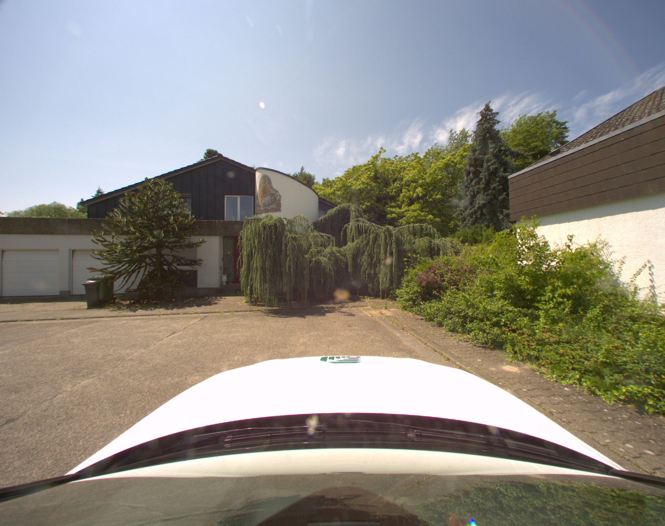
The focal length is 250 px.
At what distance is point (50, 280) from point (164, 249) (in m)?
6.04

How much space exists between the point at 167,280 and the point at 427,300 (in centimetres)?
994

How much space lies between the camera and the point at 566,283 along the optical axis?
15.8 ft

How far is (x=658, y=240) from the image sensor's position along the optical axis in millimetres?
5067

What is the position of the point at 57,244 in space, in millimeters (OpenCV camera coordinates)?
(-12727, -764, 11342)

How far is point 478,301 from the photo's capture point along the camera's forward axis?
5366 millimetres

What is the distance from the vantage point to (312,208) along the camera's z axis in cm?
1365

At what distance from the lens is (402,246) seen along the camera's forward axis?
35.2 feet

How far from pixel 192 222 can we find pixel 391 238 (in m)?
9.43

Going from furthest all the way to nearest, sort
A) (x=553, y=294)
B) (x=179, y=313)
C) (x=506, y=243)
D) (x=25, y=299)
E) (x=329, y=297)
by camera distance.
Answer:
(x=25, y=299) > (x=329, y=297) > (x=179, y=313) > (x=506, y=243) > (x=553, y=294)

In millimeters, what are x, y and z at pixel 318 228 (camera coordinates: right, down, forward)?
(-907, -1591, 12299)

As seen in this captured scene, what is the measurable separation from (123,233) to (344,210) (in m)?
9.51

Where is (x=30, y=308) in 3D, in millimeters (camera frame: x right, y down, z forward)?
(-11800, 1773, 9585)

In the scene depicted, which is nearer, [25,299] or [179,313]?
[179,313]

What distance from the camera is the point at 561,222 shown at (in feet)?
21.6

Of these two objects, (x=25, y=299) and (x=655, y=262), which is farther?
(x=25, y=299)

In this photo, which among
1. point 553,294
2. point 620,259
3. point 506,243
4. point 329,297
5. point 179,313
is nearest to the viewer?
point 553,294

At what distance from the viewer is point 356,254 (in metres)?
11.1

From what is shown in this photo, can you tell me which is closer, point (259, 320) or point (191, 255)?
point (259, 320)

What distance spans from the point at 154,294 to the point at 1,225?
8.44 meters

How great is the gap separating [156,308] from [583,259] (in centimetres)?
1251

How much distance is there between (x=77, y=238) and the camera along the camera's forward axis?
11.5 m

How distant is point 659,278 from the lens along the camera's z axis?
4.79m
